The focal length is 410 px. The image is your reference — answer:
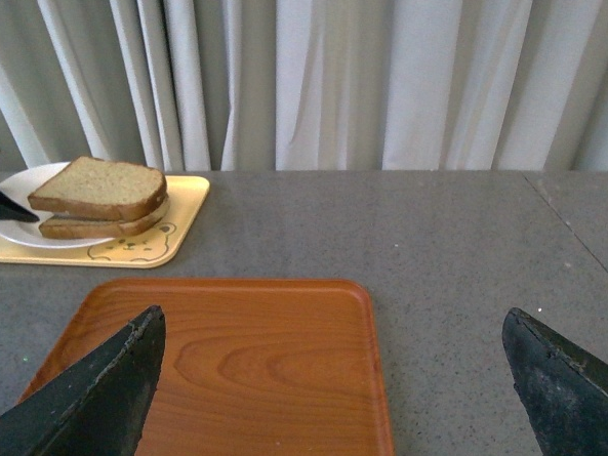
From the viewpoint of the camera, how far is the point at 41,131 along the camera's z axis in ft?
2.272

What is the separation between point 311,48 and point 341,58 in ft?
0.179

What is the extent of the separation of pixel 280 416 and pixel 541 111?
592mm

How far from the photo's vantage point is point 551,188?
65.3 centimetres

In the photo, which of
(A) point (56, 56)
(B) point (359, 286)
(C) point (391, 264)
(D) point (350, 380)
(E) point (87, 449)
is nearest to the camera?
(E) point (87, 449)

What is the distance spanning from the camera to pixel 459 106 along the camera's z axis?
24.76 inches

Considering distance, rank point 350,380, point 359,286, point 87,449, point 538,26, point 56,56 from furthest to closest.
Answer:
1. point 56,56
2. point 538,26
3. point 359,286
4. point 350,380
5. point 87,449

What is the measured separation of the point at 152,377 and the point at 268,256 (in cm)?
42.5

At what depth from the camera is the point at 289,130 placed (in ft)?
2.164

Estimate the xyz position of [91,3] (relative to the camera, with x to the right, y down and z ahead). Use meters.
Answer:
(-0.315, -0.333, 0.597)

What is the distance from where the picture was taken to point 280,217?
0.591 meters

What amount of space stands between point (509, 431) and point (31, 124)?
792mm

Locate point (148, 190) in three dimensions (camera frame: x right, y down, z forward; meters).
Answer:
(-0.202, -0.049, 0.526)

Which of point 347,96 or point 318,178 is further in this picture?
point 318,178

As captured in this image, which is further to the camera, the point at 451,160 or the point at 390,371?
the point at 451,160

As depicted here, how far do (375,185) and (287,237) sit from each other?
197 millimetres

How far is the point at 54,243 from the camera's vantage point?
1.677ft

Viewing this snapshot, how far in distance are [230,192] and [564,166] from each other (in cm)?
58.7

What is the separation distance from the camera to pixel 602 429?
7.1cm

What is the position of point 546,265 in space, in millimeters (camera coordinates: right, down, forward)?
(294, 46, 492)

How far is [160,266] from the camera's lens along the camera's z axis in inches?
19.65

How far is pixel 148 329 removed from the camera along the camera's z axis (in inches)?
3.46

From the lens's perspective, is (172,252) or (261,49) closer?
(172,252)
